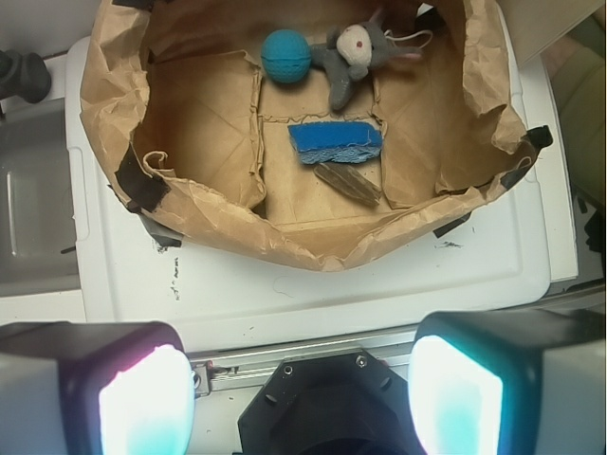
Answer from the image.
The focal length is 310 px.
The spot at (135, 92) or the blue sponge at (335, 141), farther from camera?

That would be the blue sponge at (335, 141).

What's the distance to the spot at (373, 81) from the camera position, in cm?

Estimated at 26.8 centimeters.

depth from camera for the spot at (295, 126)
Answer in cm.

I'd say 25.1 centimeters.

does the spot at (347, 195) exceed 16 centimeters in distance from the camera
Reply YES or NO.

YES

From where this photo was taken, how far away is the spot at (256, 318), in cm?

I'd estimate 26.5 centimeters.

